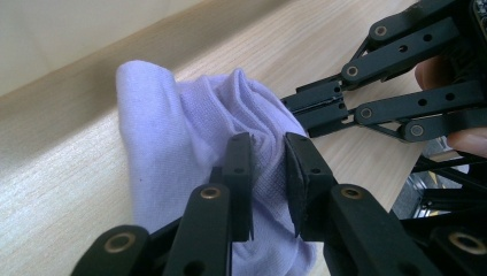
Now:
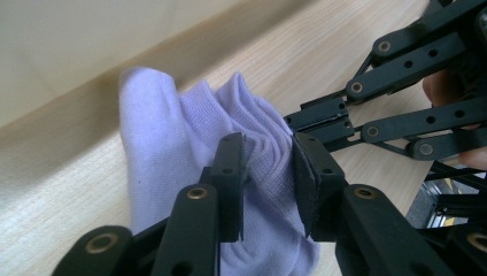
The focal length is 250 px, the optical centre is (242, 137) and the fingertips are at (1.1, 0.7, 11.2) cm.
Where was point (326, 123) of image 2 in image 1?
[322, 105]
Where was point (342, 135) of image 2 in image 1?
[337, 116]
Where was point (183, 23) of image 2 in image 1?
[181, 2]
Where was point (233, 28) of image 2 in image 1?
[231, 11]
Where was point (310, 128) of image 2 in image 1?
[306, 110]
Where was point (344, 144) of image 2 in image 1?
[338, 126]
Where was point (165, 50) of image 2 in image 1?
[163, 29]
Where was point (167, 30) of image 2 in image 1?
[165, 9]
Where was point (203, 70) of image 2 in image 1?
[201, 52]
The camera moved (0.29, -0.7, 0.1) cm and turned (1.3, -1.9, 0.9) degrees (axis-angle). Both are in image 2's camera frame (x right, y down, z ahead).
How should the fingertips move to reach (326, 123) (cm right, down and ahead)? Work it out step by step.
In image 1: (322, 105)
Lens distortion: small
Without the rotation = (322, 105) rotated by (-1.3, 1.9, -0.9) degrees = (331, 109)
Disparity in y = 109 - 123 = -14 px
Pixels from centre = 109 - 137 = -28 px
Depth = (focal length · move down - pixels from centre · move ahead) / disparity = (250 · (-0.7) - (-28) · 0.1) / (-14) = (-175 - (-2.8)) / (-14) = -172.2 / (-14) = 12.3 cm
Right of the camera = (x - centre x) · depth / focal length = (326 - 242) · 12.3 / 250 = 4.1 cm
Down from the camera = (y - centre y) · depth / focal length = (123 - 137) · 12.3 / 250 = -0.7 cm
Offset = (right, down, depth) - fingertips = (4.1, -0.7, 12.3) - (1.1, 0.7, 11.2) = (3.0, -1.4, 1.1) cm
Between the fingers? maybe
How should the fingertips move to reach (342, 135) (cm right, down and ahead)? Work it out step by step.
In image 1: (337, 116)
Lens distortion: small
Without the rotation = (337, 116) rotated by (-1.3, 1.9, -0.9) degrees = (346, 120)
Disparity in y = 120 - 135 = -15 px
Pixels from centre = 120 - 137 = -17 px
Depth = (focal length · move down - pixels from centre · move ahead) / disparity = (250 · (-0.7) - (-17) · 0.1) / (-15) = (-175 - (-1.7)) / (-15) = -173.3 / (-15) = 11.6 cm
Right of the camera = (x - centre x) · depth / focal length = (342 - 242) · 11.6 / 250 = 4.6 cm
Down from the camera = (y - centre y) · depth / focal length = (135 - 137) · 11.6 / 250 = -0.1 cm
Offset = (right, down, depth) - fingertips = (4.6, -0.1, 11.6) - (1.1, 0.7, 11.2) = (3.5, -0.8, 0.4) cm
Between the fingers? maybe
